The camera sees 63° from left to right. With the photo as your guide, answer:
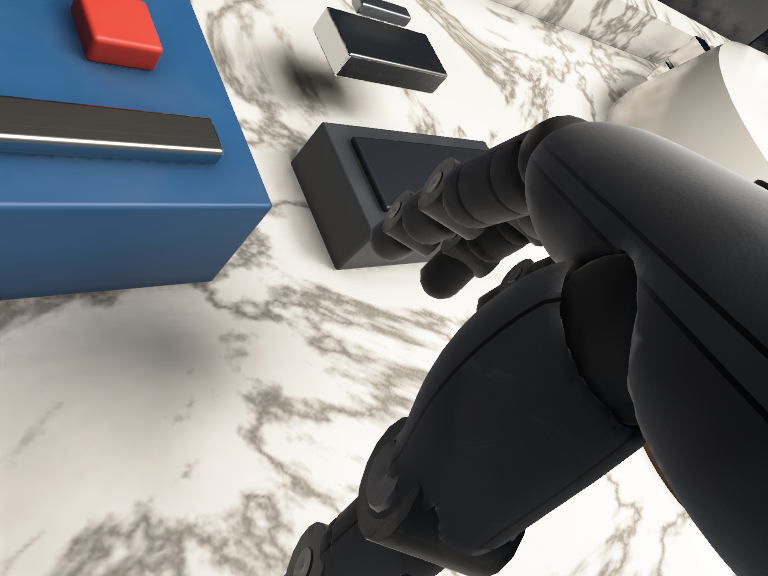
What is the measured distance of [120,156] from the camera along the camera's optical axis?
8.05 inches

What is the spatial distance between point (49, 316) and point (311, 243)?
0.13 meters

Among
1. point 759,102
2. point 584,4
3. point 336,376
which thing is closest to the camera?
point 336,376

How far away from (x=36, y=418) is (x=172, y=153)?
0.329ft

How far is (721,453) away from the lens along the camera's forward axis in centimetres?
6.2

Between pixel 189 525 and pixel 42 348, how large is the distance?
0.08m

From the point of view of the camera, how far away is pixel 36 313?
0.743ft

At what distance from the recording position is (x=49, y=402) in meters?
0.21

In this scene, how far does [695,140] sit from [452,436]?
0.57m

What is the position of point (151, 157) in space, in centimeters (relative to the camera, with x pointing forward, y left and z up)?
(21.1, 7.9, 4.4)

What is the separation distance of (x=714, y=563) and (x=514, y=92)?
1.345 ft

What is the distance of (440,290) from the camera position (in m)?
0.22

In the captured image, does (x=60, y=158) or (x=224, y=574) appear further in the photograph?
(x=224, y=574)

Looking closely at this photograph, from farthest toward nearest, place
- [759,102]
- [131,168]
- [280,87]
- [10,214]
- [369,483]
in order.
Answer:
[759,102], [280,87], [131,168], [10,214], [369,483]

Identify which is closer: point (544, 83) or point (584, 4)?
point (544, 83)

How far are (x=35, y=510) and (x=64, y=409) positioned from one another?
0.112 ft

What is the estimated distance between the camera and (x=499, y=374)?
3.49 inches

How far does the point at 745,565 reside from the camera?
0.06 m

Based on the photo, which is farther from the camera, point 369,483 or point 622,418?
point 369,483

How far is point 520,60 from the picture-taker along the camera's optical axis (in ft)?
2.06

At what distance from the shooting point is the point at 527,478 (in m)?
0.09

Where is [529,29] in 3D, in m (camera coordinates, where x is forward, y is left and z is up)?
(0.688, -0.160, 0.285)

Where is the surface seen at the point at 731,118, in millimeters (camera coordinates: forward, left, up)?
(560, -311, 152)
